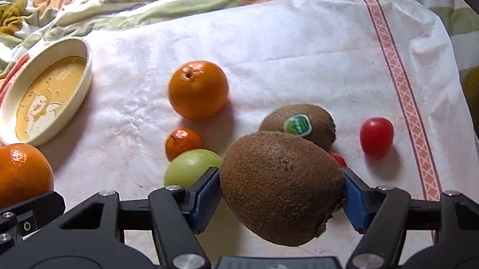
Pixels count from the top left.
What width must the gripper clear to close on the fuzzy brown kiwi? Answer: 5.1 cm
